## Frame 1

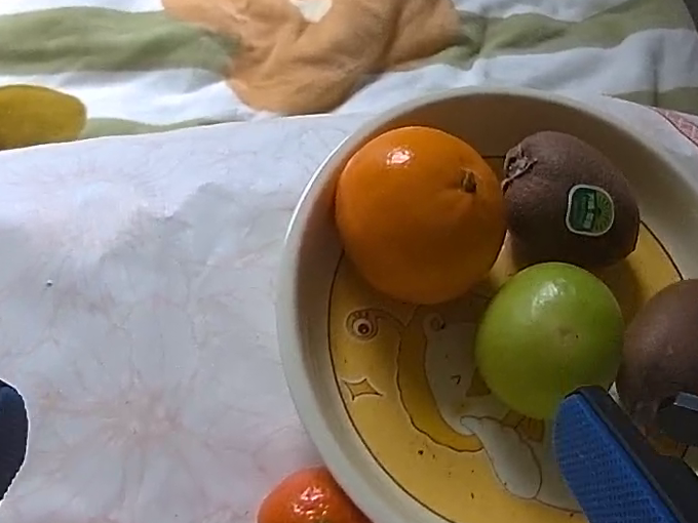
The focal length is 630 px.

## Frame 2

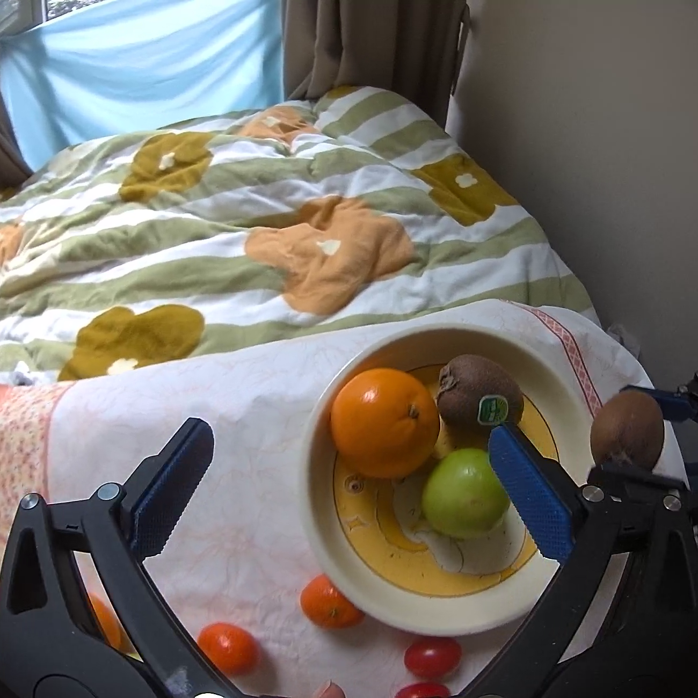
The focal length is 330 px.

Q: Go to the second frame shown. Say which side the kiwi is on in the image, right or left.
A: Right
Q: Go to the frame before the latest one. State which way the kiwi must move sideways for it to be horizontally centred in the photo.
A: Left
